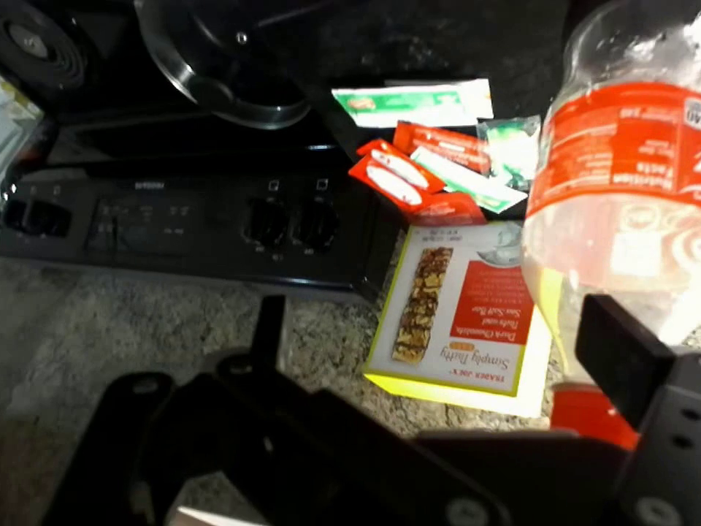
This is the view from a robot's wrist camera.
From the lens, the snack-bar box seen at (450,307) is about 45.6 cm away.
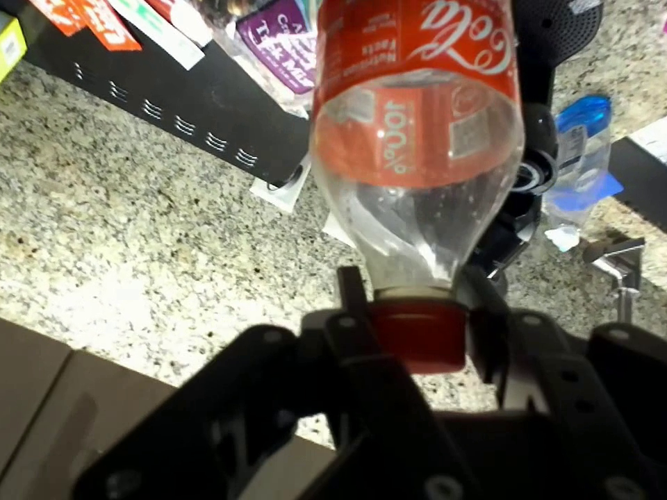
From the lens, the bottle seen at (417,139) is about 14.8 cm away.
